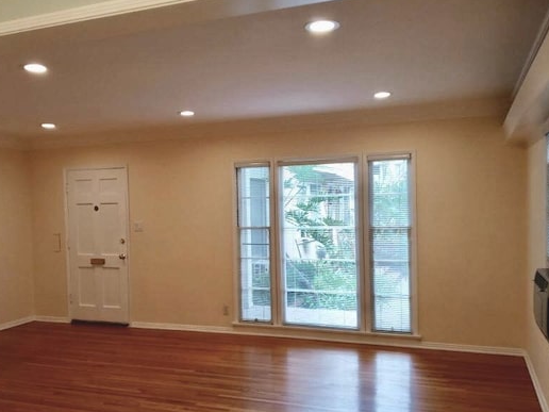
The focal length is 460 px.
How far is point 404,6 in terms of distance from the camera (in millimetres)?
2297

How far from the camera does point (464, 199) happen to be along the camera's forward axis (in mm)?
4698

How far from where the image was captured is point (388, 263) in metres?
4.92

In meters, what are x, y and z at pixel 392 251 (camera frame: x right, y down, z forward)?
(1.24, 0.49, 4.92)

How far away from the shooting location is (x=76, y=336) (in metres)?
5.40

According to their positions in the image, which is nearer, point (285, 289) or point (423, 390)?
point (423, 390)

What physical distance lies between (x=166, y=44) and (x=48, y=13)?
0.88 metres

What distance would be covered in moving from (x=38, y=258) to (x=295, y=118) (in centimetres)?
405

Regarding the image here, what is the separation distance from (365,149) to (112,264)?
11.5 feet

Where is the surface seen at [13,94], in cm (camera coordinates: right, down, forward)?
(-215, -92, 375)

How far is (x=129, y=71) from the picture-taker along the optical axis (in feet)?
10.5

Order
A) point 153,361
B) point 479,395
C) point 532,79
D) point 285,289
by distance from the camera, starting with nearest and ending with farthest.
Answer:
1. point 532,79
2. point 479,395
3. point 153,361
4. point 285,289

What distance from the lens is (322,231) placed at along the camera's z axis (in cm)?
514

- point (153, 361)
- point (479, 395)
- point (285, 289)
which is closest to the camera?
point (479, 395)

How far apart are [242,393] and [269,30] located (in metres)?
2.69

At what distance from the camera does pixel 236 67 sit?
3.20 m

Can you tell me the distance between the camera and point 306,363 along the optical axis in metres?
4.34

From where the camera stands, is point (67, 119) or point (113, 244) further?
point (113, 244)

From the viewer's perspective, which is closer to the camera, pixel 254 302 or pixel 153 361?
pixel 153 361

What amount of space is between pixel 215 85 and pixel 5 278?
4206 millimetres

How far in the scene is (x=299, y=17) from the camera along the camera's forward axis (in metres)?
2.39

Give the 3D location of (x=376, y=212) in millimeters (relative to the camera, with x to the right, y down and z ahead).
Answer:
(1082, 71, 4963)

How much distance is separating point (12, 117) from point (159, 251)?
220 cm
